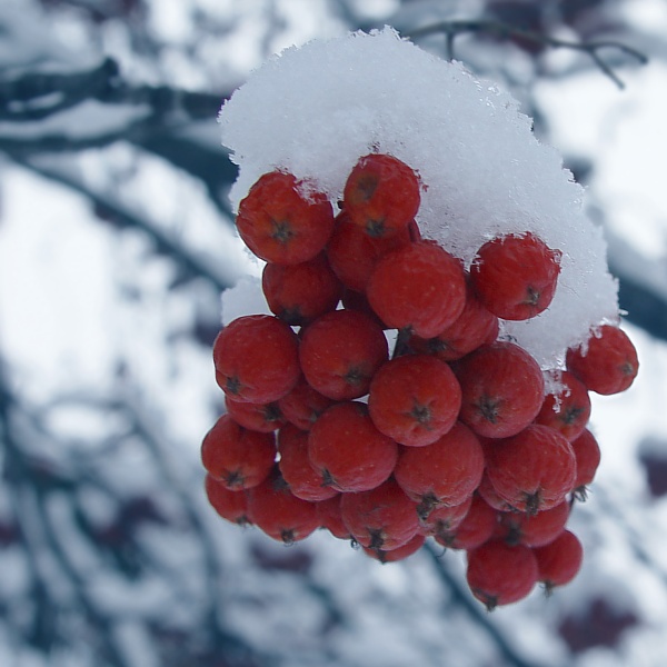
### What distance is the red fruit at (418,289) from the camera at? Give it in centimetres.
9.6

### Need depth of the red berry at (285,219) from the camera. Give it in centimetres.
9.9

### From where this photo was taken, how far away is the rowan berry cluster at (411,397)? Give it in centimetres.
9.7

